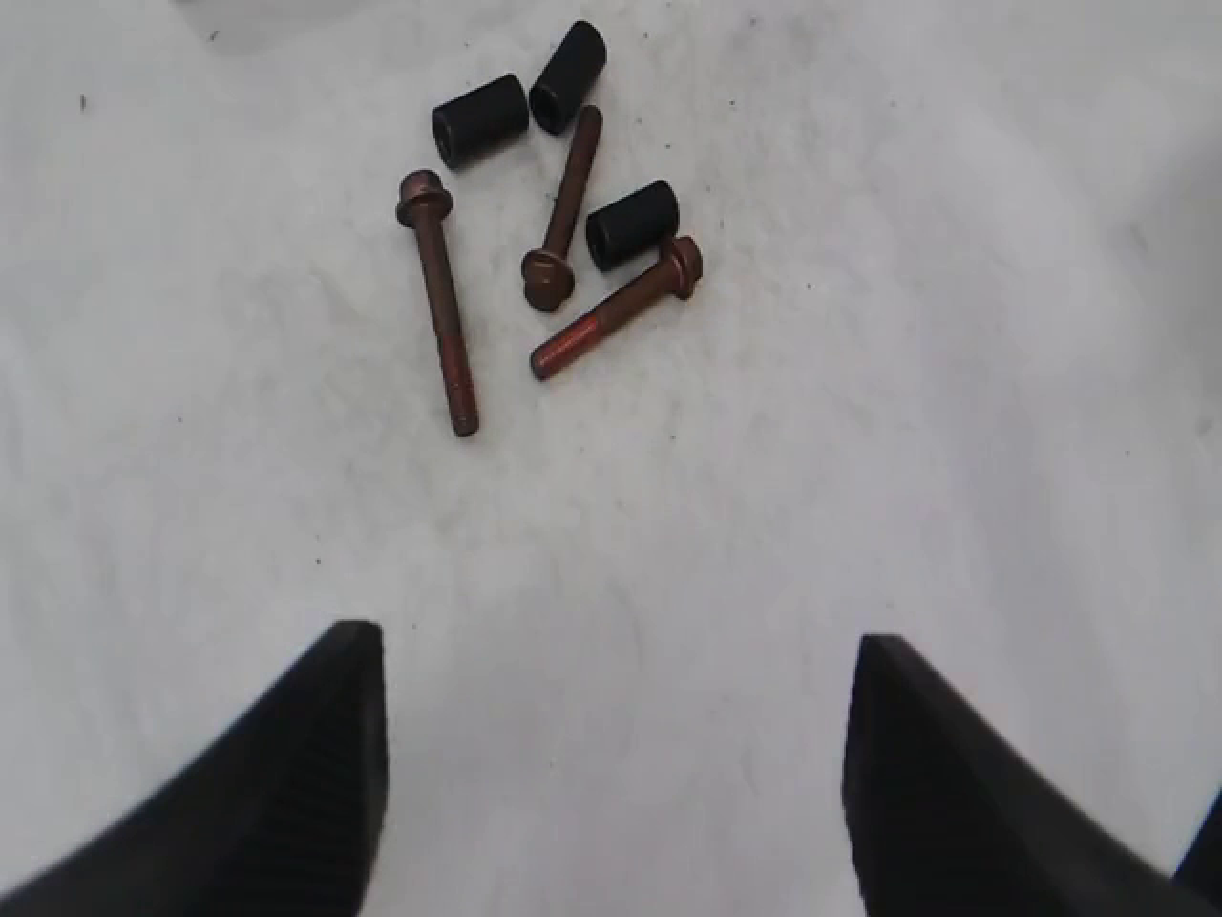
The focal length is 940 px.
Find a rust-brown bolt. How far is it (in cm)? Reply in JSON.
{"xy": [676, 272], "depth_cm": 30.8}
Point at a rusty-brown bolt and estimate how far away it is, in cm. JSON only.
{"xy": [545, 268], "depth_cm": 29.4}
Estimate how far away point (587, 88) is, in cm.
33.2
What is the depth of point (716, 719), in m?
0.262
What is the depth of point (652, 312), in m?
0.311
